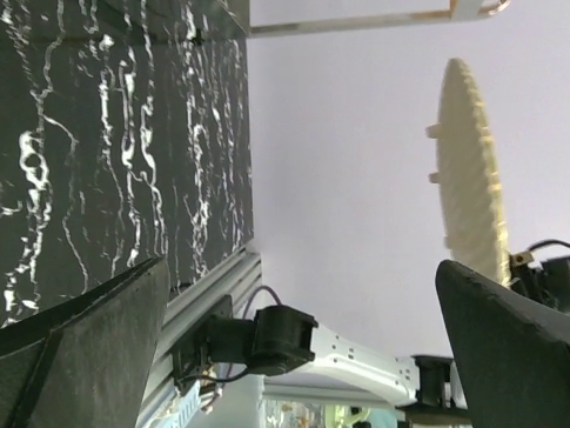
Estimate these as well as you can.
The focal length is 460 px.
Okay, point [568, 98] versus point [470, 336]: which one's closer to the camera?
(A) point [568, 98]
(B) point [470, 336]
(B) point [470, 336]
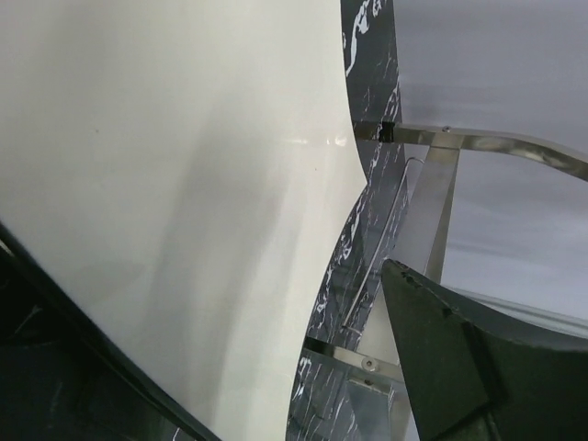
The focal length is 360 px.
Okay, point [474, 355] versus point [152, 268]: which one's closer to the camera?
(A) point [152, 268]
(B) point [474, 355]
(B) point [474, 355]
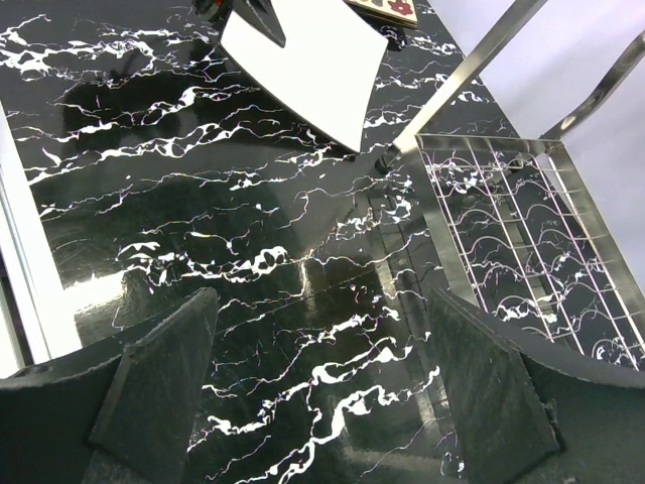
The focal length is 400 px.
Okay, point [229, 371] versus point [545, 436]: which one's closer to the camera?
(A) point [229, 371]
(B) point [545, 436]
(B) point [545, 436]
